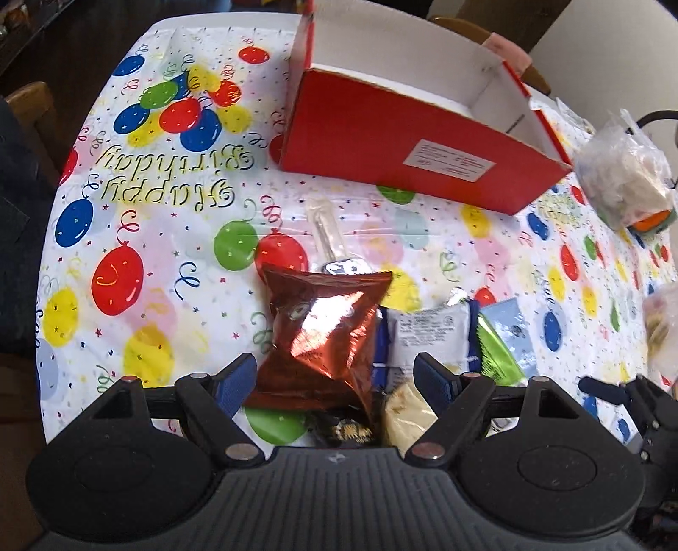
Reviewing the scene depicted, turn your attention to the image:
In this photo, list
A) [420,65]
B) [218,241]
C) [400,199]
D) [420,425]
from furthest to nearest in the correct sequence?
[420,65]
[400,199]
[218,241]
[420,425]

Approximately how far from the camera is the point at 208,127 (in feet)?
0.85

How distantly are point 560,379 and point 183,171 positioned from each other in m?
0.43

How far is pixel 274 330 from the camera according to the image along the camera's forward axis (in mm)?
180

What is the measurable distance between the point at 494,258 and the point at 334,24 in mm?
333

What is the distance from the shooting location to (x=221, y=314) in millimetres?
210

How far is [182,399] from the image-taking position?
8.1 centimetres

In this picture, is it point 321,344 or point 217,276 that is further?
point 217,276

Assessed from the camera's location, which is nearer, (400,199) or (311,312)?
(311,312)

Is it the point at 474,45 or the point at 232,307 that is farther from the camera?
the point at 474,45

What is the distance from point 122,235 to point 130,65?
0.880ft

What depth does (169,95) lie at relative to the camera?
0.866ft

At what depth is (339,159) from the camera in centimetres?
25.4

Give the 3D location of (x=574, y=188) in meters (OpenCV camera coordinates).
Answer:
(0.435, -0.170, 0.438)

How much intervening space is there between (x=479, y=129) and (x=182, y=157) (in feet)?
0.82

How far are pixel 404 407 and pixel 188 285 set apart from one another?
16.6 centimetres

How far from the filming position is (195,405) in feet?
0.25

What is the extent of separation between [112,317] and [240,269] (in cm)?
10.4

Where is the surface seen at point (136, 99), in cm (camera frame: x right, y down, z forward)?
(-21.8, -19.9, 25.3)

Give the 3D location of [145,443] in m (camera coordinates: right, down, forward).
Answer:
(-0.042, 0.036, 0.055)

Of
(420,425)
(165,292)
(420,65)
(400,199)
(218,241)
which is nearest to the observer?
(420,425)

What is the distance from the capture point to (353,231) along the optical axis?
265mm

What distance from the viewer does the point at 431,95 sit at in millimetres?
389
